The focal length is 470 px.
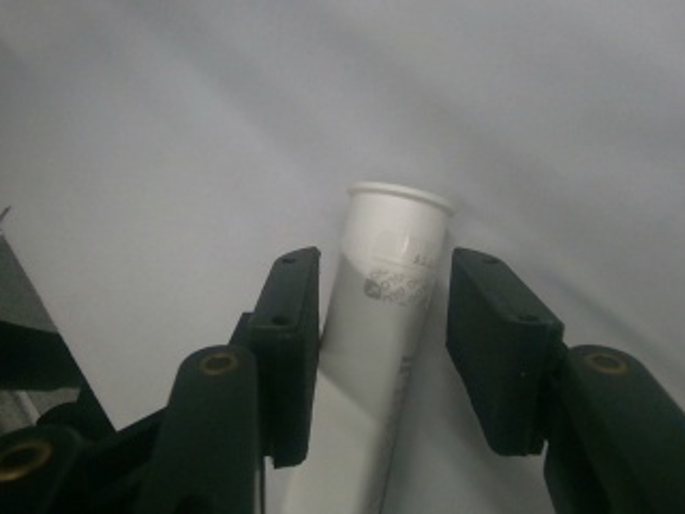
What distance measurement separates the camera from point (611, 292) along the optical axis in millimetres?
110

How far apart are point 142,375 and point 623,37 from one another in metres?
0.16

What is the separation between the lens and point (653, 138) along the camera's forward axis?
4.42 inches

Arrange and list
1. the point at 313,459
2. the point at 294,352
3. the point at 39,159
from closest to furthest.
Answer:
1. the point at 294,352
2. the point at 313,459
3. the point at 39,159

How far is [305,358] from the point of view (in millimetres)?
71

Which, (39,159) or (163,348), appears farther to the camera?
(39,159)

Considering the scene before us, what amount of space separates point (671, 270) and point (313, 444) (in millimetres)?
90

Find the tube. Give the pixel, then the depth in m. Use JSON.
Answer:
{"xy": [394, 281], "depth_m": 0.102}

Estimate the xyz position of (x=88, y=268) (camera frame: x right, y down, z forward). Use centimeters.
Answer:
(-8.6, 0.4, 15.6)

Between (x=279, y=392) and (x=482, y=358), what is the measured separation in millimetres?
34

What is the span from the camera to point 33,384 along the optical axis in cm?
38.0

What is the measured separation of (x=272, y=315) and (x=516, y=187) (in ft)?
0.25

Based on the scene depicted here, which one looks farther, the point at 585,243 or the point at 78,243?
the point at 78,243

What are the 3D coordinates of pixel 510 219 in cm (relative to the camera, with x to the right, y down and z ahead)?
(4.3, -1.0, 11.9)

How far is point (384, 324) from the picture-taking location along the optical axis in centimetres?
10.1

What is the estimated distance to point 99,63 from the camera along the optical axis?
0.17 m

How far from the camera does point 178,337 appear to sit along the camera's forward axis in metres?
0.14

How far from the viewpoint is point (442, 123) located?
128 mm
